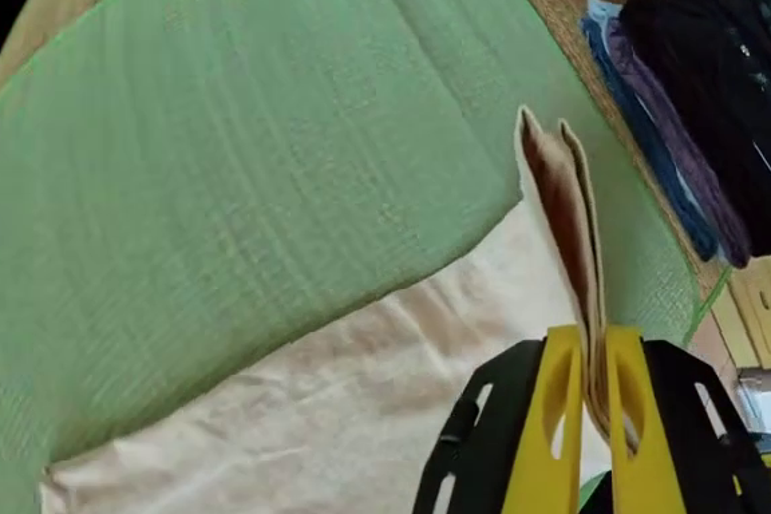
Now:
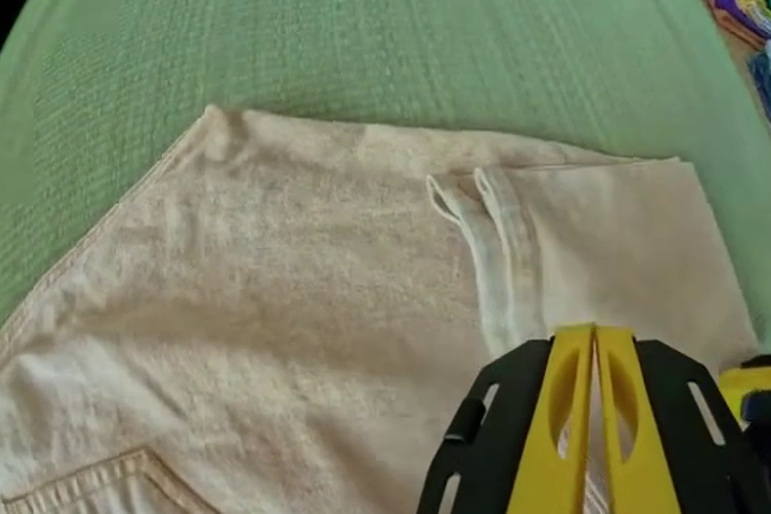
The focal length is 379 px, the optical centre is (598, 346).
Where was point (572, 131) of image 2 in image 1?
[277, 309]
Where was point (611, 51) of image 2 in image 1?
[324, 143]
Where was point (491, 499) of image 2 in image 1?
on the gripper
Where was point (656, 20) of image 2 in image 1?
[411, 40]
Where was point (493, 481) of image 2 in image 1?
on the gripper
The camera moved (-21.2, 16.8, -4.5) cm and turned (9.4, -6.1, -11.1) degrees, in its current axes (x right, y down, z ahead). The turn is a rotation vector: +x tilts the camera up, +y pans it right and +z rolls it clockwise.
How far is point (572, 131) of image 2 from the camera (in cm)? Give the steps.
In image 1: (277, 309)
Lens distortion: too large to triangulate
Estimated depth ~ 33.0 cm
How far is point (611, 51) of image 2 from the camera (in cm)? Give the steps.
In image 1: (324, 143)
Lens distortion: too large to triangulate
Estimated depth ~ 38.3 cm
